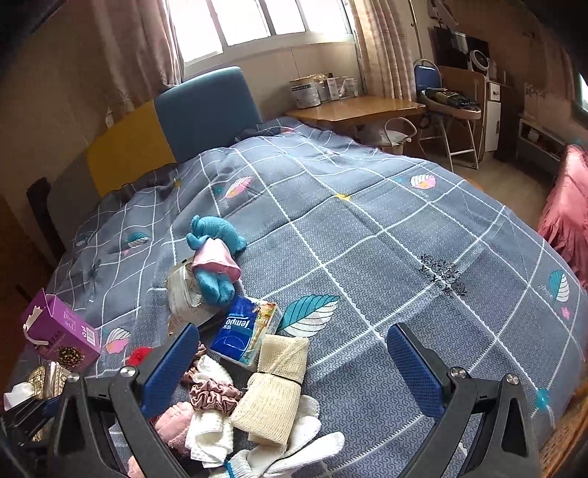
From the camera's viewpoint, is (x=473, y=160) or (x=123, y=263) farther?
(x=473, y=160)

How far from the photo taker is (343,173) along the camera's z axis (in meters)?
0.440

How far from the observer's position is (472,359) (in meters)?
0.154

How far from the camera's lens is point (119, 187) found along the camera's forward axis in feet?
2.305

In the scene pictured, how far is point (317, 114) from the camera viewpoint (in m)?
0.824

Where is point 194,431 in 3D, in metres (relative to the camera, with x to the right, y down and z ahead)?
(-0.081, 0.143, 0.132)

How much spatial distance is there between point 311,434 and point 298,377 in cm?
5.3

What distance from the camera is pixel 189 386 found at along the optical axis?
0.210m

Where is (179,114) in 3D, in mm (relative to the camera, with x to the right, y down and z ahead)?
(-442, -557, 672)

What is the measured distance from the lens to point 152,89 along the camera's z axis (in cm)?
65.1

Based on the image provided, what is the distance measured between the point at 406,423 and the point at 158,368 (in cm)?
19.5

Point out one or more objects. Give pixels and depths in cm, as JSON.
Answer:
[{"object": "blue tissue pack", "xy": [239, 335], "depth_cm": 21.8}, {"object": "headboard", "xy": [205, 106], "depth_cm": 69.3}, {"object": "cream roll", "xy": [275, 397], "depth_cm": 15.8}]

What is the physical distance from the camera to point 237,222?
397mm

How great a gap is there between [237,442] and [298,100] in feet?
4.239

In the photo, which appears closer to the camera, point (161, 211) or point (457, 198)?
point (457, 198)

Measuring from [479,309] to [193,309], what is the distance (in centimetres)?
33.9

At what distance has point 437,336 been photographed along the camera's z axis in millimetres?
186
